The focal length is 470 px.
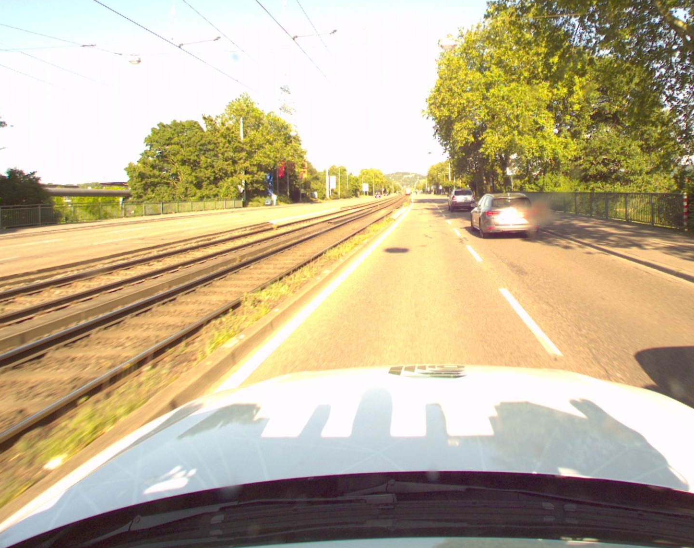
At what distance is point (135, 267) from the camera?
41.5ft

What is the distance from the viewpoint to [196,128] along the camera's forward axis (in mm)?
57556

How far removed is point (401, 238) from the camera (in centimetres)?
1527

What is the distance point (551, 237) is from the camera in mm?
13872

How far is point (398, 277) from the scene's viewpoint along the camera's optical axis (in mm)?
8448

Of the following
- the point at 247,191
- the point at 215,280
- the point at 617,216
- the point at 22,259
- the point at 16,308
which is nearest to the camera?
the point at 16,308

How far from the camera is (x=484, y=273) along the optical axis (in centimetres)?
858

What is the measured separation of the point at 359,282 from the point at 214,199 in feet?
169

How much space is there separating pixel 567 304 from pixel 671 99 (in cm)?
1746

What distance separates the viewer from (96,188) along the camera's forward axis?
233ft

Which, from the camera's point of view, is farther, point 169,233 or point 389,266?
point 169,233

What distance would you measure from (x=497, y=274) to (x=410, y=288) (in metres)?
1.90

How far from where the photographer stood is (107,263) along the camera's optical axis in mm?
13282

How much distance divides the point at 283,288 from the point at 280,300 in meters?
1.40

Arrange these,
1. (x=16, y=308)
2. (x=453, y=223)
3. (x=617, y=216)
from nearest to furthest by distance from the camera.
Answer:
(x=16, y=308) < (x=617, y=216) < (x=453, y=223)

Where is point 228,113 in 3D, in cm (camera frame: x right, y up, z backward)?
(-1638, 2263, -6666)

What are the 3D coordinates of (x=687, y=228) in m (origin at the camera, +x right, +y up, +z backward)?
(10.26, 1.23, -12.58)

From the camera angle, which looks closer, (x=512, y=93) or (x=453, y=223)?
(x=453, y=223)

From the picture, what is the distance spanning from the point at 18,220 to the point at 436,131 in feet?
118

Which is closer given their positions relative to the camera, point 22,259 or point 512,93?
point 22,259

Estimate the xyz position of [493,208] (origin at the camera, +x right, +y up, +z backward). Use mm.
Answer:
(4420, 1889, -13251)

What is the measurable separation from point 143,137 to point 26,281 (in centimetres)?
5187

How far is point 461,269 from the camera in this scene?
29.0 ft
